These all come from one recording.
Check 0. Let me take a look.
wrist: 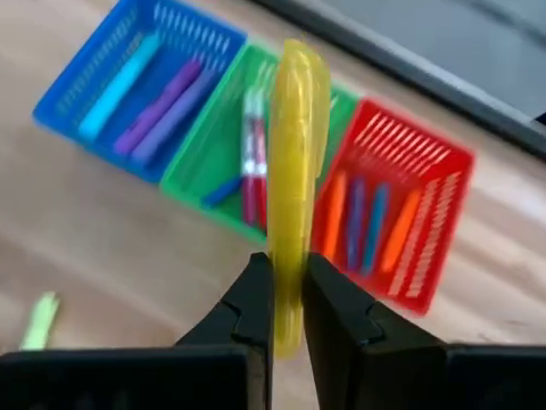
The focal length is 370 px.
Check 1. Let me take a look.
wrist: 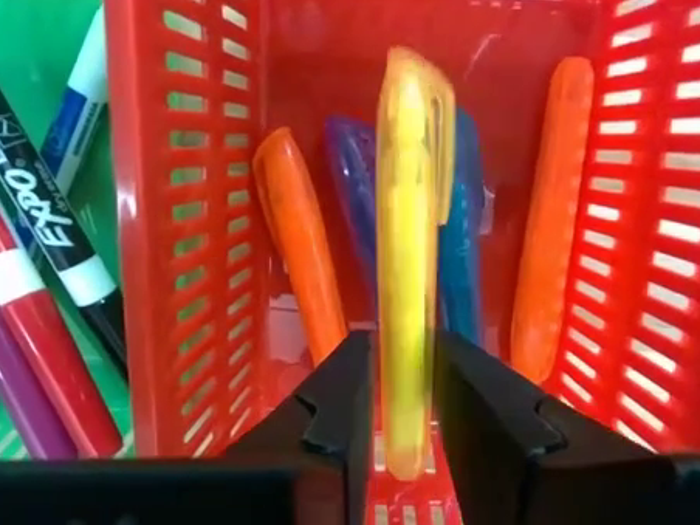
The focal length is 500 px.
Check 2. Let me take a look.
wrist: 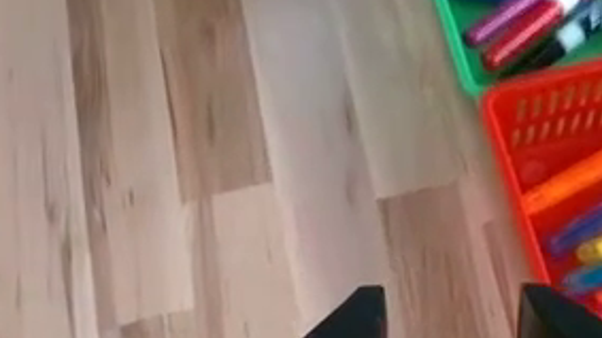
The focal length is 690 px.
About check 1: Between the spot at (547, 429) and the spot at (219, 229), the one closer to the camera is the spot at (547, 429).
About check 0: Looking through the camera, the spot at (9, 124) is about 321 mm away.
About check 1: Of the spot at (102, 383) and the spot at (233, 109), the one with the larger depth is the spot at (102, 383).
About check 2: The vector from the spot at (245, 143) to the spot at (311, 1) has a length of 82 mm.
